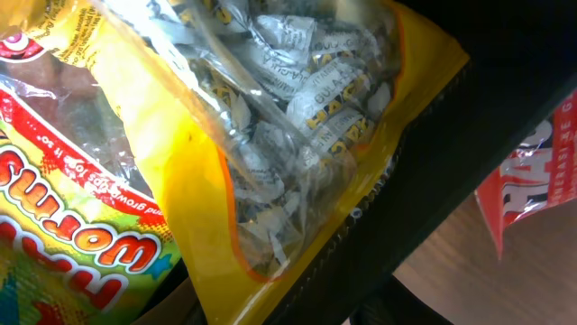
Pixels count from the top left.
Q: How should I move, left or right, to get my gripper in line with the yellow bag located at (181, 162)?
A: That's left.
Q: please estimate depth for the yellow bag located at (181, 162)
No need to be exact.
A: Depth: 7 cm.
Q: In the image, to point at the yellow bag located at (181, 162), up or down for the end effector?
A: Shift up.
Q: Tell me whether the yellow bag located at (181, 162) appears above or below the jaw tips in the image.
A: In the image, the yellow bag located at (181, 162) is above the jaw tips.
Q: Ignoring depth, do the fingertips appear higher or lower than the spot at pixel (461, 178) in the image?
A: In the image, the fingertips appear lower than the spot at pixel (461, 178).
